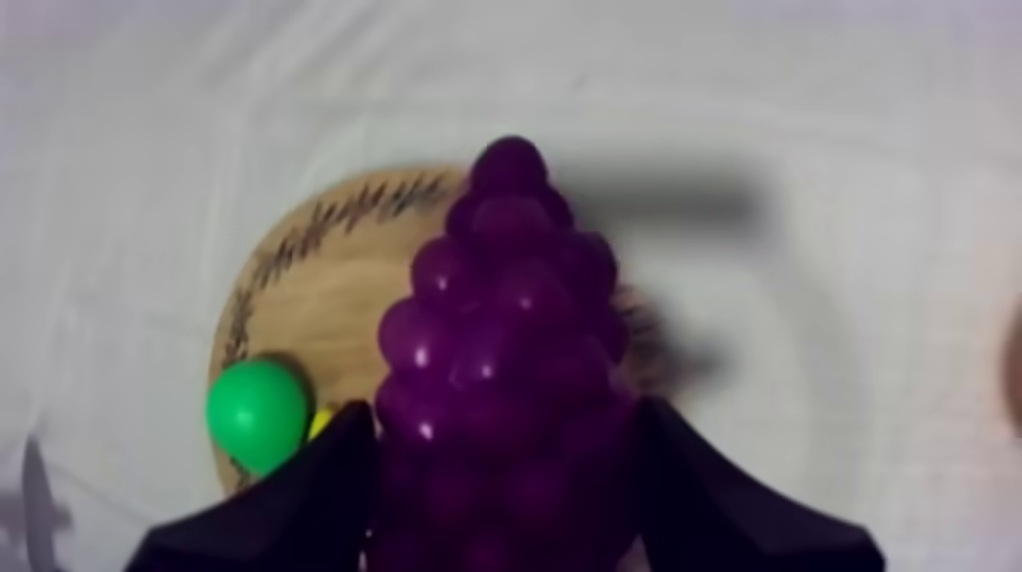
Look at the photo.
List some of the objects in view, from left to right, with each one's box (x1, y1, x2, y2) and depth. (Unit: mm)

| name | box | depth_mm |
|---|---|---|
| green ball | [207, 359, 310, 476] | 316 |
| round wooden board | [208, 166, 662, 494] | 361 |

